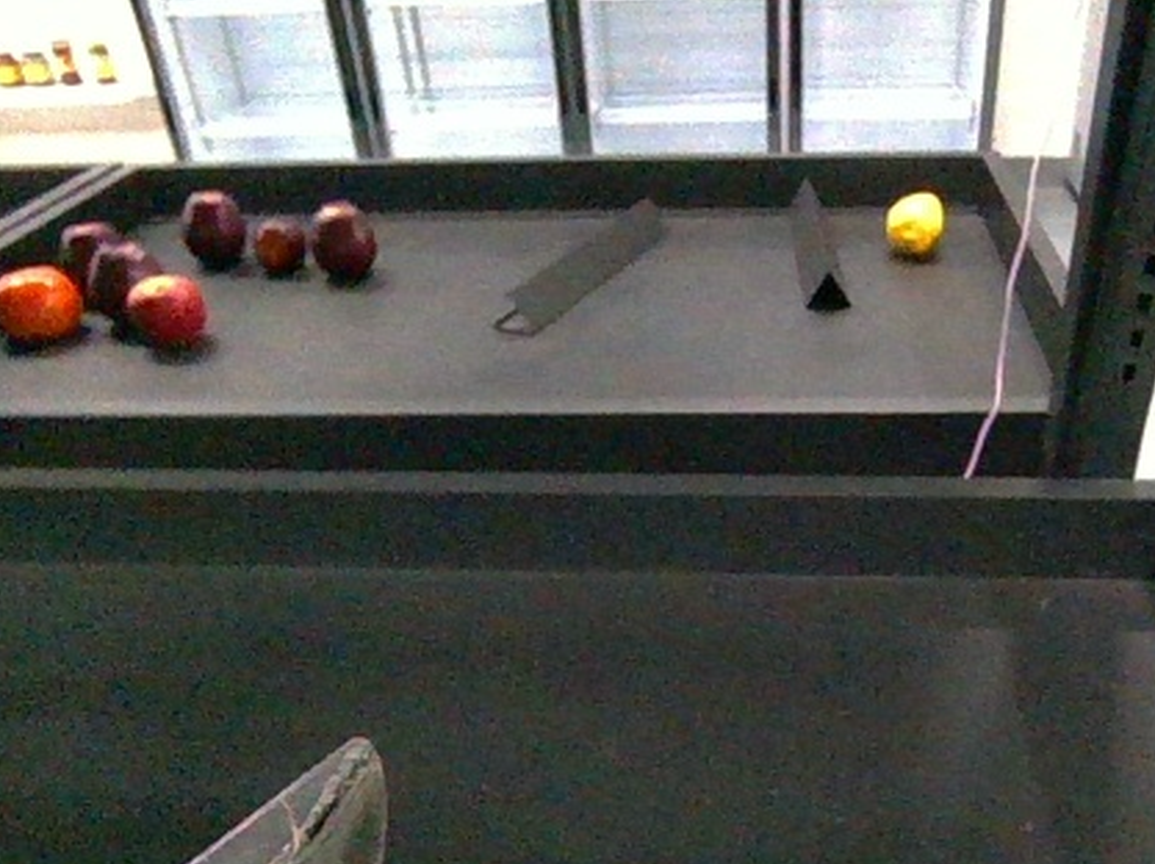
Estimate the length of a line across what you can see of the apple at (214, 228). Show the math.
Physical span ~ 9.5 cm
Endpoints: (214, 192), (214, 270)
Span in the image = 270 - 192 = 78 px
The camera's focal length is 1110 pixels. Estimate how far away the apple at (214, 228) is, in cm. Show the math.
Distance from the camera = focal length * physical span / span in the image = 1110 * 9.5 / 78 = 135.2 cm
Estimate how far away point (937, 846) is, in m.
0.604
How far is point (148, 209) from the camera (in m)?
1.538
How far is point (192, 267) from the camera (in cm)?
139.1
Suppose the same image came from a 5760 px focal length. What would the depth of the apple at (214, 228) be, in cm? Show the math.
Distance from the camera = focal length * physical span / span in the image = 5760 * 9.5 / 78 = 701.5 cm
